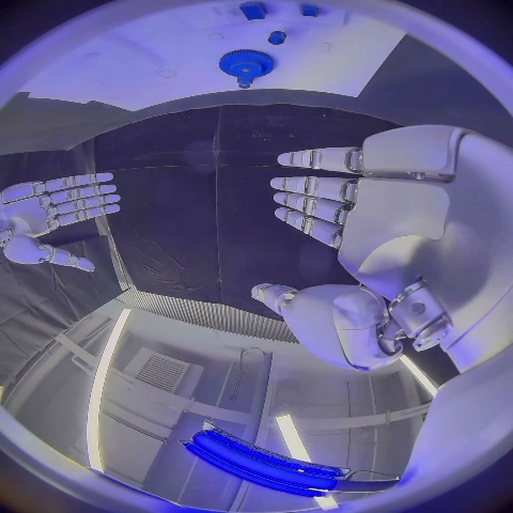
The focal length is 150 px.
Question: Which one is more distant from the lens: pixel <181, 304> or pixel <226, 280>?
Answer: pixel <181, 304>

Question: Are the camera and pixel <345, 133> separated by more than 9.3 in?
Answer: yes

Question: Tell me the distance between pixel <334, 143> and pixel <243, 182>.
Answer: roughly 16 in

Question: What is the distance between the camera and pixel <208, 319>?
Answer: roughly 51 in

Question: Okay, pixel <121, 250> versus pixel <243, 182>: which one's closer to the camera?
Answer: pixel <243, 182>

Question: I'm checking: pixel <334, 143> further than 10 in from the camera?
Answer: yes

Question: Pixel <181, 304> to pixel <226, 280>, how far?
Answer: roughly 22 in

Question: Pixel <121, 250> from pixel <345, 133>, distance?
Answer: roughly 59 in

